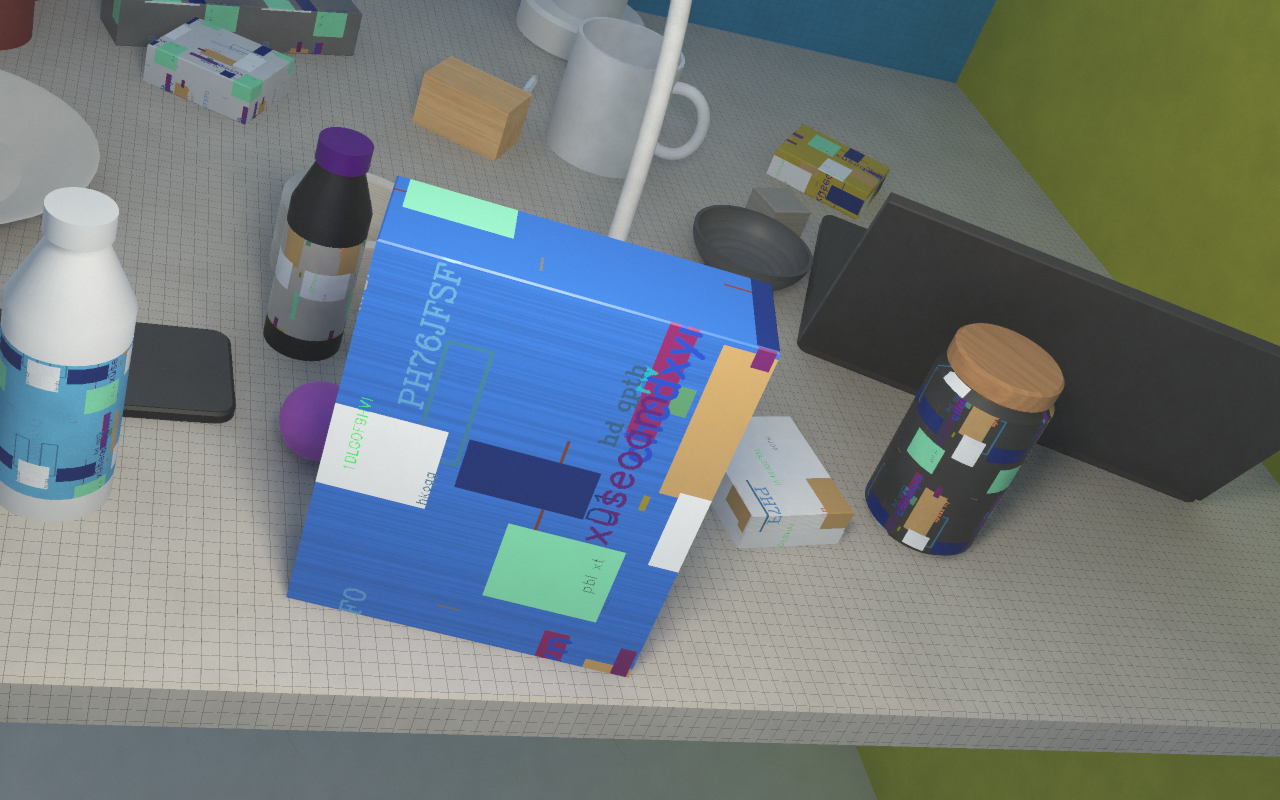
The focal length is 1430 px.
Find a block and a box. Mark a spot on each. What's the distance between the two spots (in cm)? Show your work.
Block: at (471, 108), depth ≈ 108.6 cm
Box: at (779, 490), depth ≈ 84.0 cm
Difference in the image plane ≈ 34.5 cm
Depth difference = 108.6 − 84.0 = 24.6 cm
Distance = √(difference in the image plane² + depth difference²) = √(34.5² + 24.6²) = 42.4 cm
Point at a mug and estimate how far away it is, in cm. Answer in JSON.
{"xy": [613, 98], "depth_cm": 110.0}
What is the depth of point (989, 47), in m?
1.532
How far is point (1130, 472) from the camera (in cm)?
102.5
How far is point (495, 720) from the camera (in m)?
0.694
